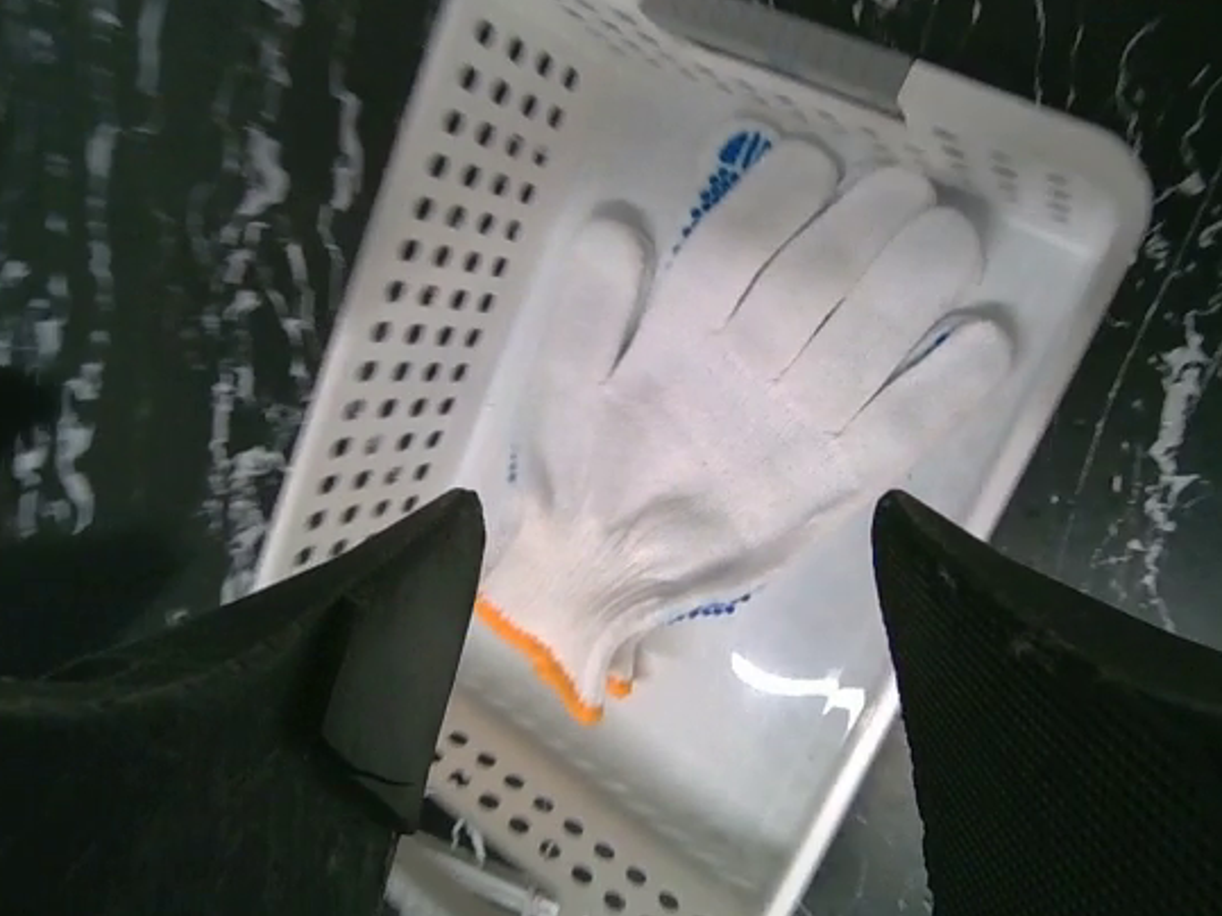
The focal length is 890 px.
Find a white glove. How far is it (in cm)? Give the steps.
Position in the image: (724, 413)
Edge pixels: (502, 542), (932, 202)
Size in the image = √((932 − 502)² + (542 − 202)²) = 548 px
Physical size ≈ 20.2 cm
Distance = focal length × physical size / size in the image = 890 × 20.2 / 548 = 32.8 cm
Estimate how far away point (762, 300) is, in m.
0.300
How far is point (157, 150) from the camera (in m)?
0.454
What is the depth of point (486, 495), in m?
0.368
